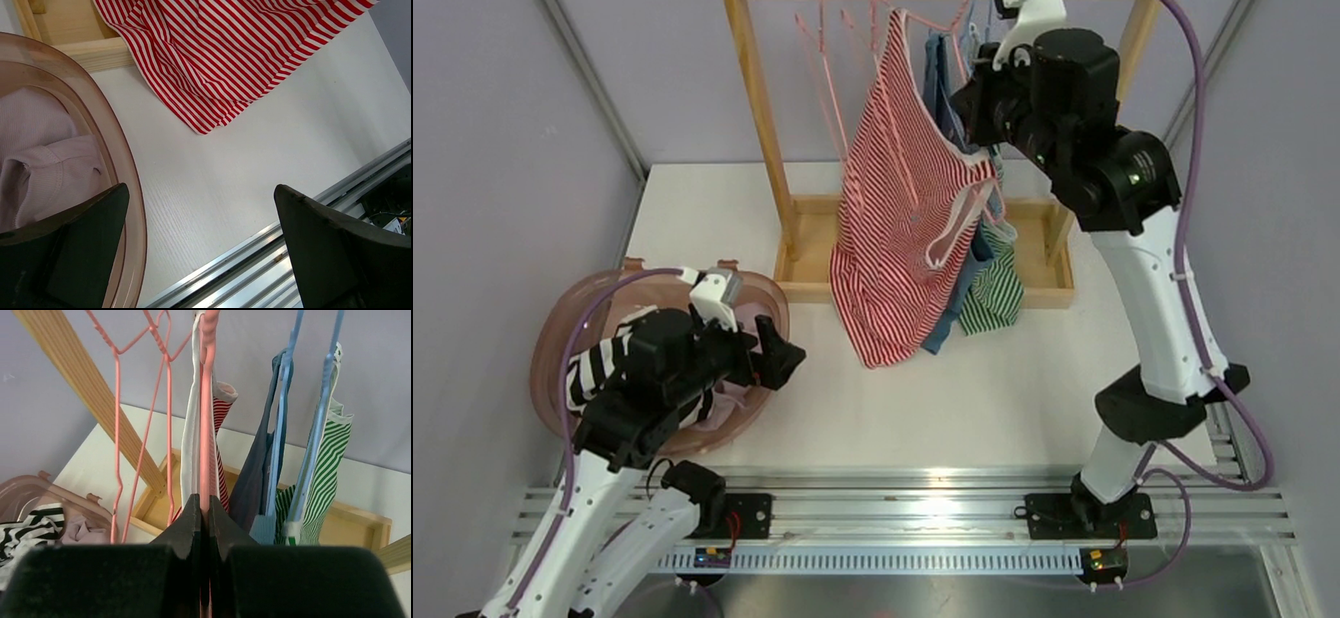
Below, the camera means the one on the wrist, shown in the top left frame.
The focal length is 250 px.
Along the approach axis only, how far from the fingertips to the translucent pink basket near (126, 167)?
71 mm from the fingertips.

Check whether the end effector's approach axis comes within 44 mm of the translucent pink basket near (126, 167).
no

Give the straight-line distance between the pale pink garment near (45, 160) and the tool tip.
I'd put it at 155 mm.

